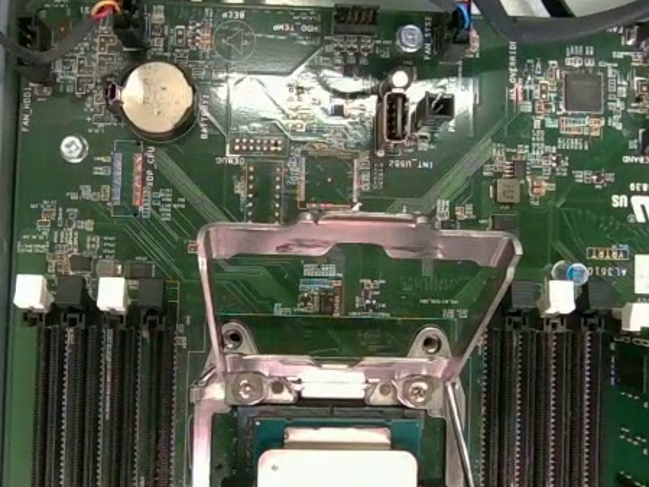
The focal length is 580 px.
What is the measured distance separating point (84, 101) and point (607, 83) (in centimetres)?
15.2

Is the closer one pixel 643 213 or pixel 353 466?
pixel 353 466

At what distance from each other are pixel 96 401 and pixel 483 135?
0.13 metres

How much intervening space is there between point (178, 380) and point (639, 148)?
0.15 metres

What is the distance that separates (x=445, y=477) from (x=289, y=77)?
4.78 inches

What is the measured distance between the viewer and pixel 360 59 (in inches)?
6.58

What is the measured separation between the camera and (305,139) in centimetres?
16.4

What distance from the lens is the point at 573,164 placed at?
170 millimetres

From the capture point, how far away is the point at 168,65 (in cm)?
15.7

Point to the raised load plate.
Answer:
(357, 250)

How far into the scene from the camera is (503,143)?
0.17m

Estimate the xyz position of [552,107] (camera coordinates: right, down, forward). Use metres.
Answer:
(0.066, -0.040, 0.170)

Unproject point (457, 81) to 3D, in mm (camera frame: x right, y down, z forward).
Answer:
(38, -47, 169)

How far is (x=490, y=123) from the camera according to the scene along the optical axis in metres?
0.17

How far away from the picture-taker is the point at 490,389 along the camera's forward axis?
0.16m

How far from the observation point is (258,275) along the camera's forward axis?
16.1 centimetres

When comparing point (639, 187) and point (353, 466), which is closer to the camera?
point (353, 466)
